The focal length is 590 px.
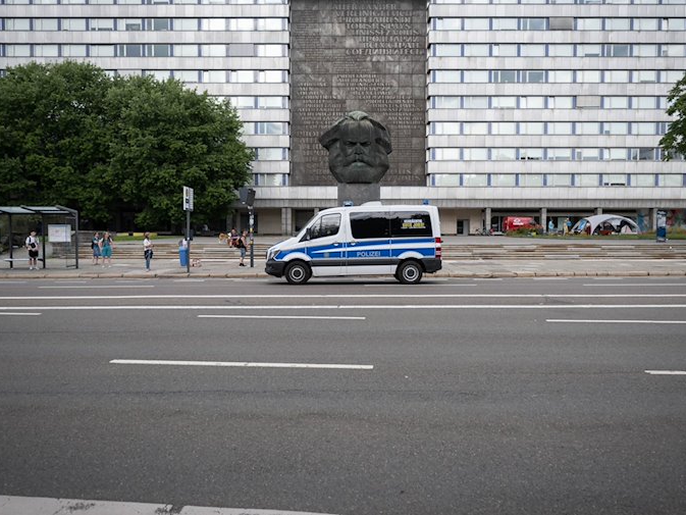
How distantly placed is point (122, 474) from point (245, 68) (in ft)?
191

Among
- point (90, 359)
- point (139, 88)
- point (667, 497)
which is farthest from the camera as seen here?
point (139, 88)

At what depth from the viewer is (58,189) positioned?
148 ft

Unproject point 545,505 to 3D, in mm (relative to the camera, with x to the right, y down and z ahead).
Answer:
(1113, 1359, 3214)

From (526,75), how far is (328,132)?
35176mm

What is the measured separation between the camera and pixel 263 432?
4.37 metres

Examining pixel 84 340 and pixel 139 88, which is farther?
pixel 139 88

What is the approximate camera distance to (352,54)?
58837 mm

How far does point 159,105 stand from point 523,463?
4397cm

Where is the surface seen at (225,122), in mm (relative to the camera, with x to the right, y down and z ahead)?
(-9202, -10579, 46643)

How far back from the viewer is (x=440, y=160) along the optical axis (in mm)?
58592

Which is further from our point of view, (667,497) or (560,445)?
(560,445)

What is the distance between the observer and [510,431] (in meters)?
4.32

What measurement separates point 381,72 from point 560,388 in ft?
187

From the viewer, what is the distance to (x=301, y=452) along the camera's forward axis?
13.1 feet

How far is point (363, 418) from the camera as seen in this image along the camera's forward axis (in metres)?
4.67

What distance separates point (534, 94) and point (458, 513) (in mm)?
60586

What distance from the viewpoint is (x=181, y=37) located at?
191ft

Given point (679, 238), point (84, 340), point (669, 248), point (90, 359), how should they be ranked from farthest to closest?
point (679, 238), point (669, 248), point (84, 340), point (90, 359)

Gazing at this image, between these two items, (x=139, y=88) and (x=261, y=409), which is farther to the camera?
(x=139, y=88)

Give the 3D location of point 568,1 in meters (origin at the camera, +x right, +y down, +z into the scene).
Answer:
(22.26, -25.29, 57.82)

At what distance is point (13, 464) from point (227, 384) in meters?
2.10

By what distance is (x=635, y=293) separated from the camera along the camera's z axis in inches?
544
